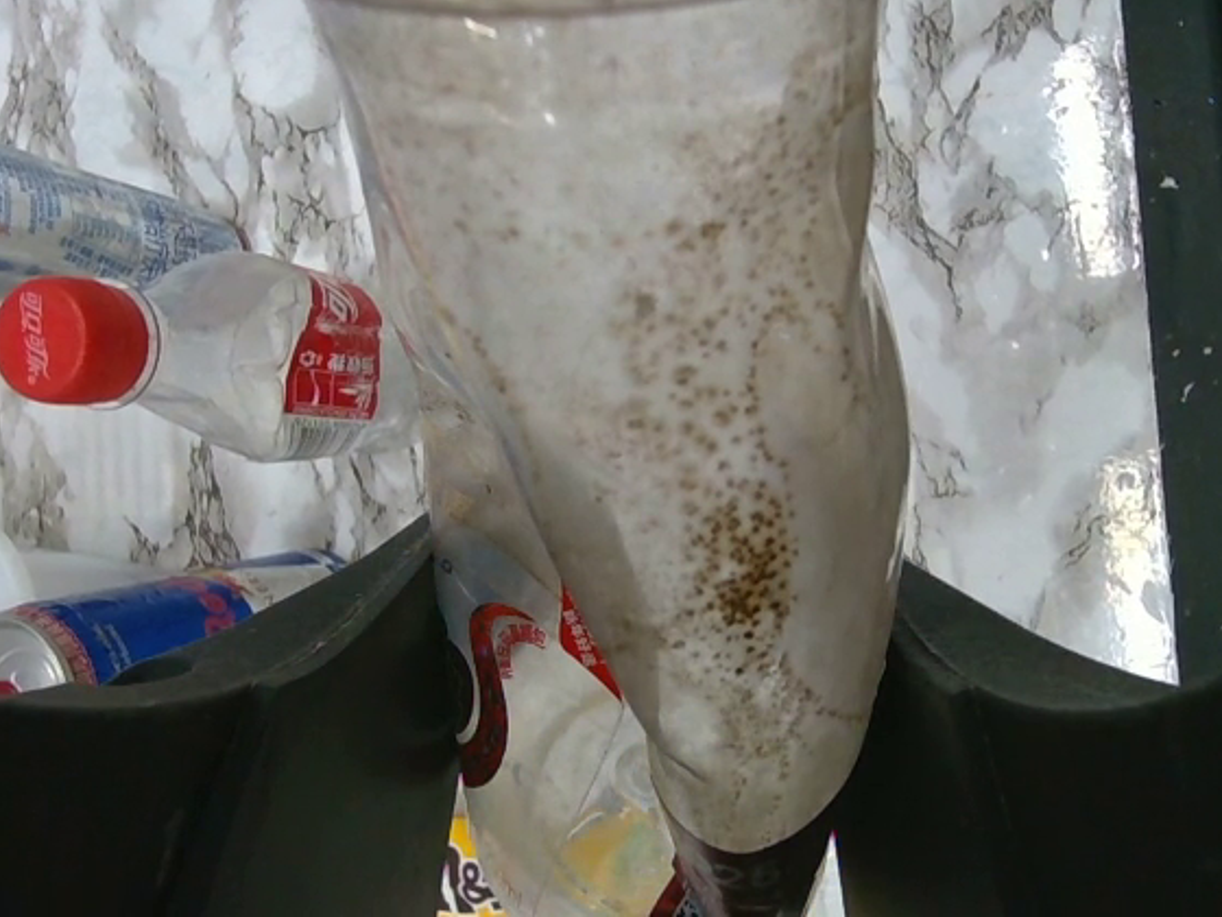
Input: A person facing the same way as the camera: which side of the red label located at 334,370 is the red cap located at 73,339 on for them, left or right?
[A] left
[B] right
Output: [A] left
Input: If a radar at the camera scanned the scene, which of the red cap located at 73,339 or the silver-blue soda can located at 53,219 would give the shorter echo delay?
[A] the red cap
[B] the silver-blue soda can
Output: [A] the red cap
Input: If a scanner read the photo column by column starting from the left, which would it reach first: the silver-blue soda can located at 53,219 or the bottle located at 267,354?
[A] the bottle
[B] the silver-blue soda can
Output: [B] the silver-blue soda can
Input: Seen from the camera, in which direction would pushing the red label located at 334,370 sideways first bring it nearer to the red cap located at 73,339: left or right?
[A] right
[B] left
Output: [B] left
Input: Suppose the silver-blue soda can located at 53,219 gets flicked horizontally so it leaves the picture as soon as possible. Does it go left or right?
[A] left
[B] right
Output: [A] left
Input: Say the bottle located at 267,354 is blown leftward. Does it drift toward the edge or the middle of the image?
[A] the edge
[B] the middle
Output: [A] the edge
